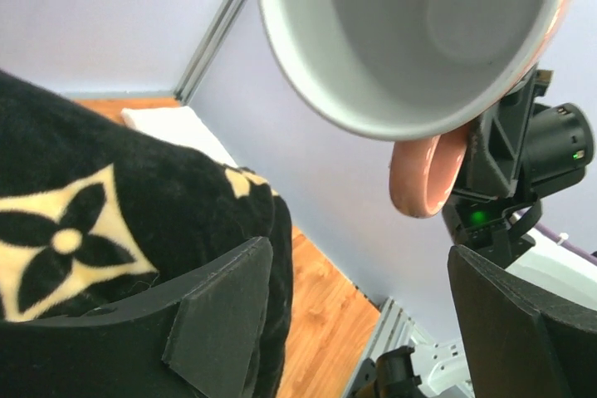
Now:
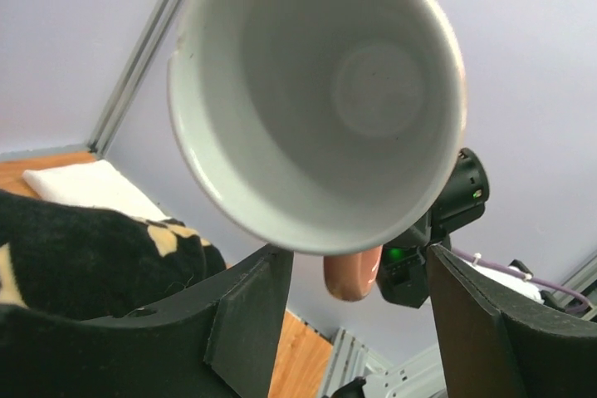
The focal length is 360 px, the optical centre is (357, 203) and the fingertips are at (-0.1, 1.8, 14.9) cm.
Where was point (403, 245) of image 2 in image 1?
[484, 193]
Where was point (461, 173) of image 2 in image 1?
[561, 131]
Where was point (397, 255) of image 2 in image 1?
[479, 218]
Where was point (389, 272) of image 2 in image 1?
[470, 235]
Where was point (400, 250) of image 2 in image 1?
[483, 214]
